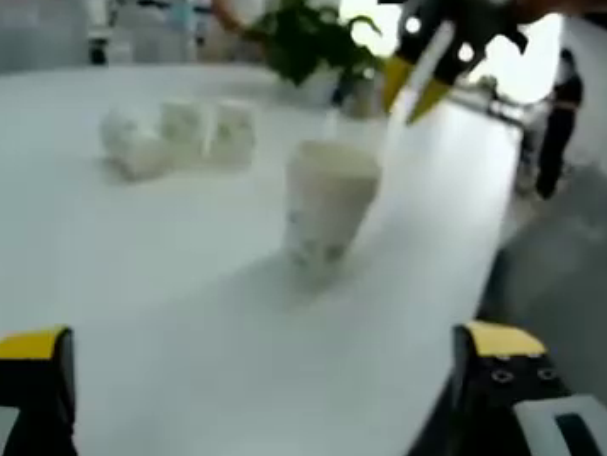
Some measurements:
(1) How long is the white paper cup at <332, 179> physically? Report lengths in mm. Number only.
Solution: 110
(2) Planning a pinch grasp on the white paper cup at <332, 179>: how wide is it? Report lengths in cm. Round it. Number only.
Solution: 6
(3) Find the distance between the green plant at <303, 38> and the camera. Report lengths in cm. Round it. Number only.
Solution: 83
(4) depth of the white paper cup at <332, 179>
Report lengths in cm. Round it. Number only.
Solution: 24
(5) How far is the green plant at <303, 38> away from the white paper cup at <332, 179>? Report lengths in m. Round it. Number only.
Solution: 0.68
